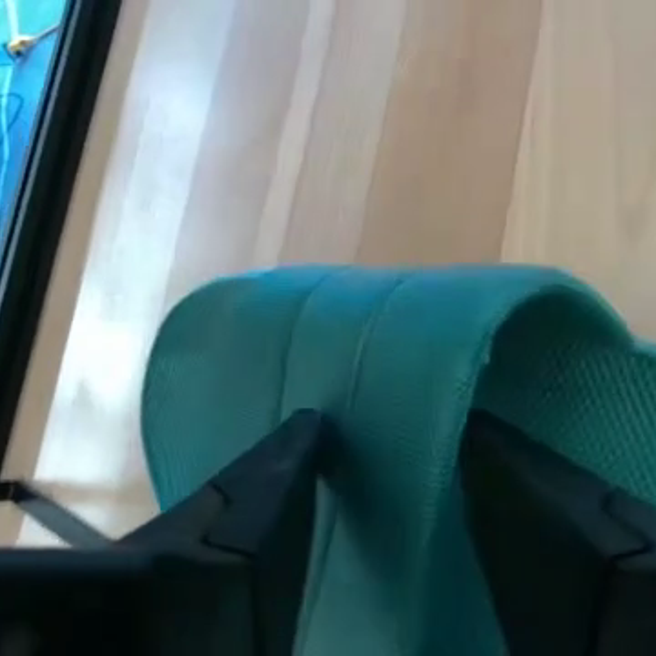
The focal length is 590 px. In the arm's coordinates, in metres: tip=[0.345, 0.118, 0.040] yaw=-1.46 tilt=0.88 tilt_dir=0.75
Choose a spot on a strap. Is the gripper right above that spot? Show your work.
Strap: pixel (372, 365)
Going straight down, the gripper lands at: (395, 435)
Error right in the image ≈ 0.004 m
Error up in the image ≈ 0.010 m
Image right, in the arm's axes = (cos(yaw), sin(yaw)) = (cos(-1.46), sin(-1.46)) = (0.111, -0.994)
Image up, in the arm's axes = (-sin(yaw), cos(yaw)) = (0.994, 0.111)
Move = error right × image right + error up × image up = 0.004 × (0.111, -0.994) + 0.010 × (0.994, 0.111) = (0.010, -0.003) m
Goal = tip + move = (0.345, 0.118) + (0.010, -0.003) = (0.355, 0.115) m
Distance to move = √(0.010² + (-0.003)²) = 0.010 m
Lined up (within 0.02 m)? 0.010 < 0.02, so yes
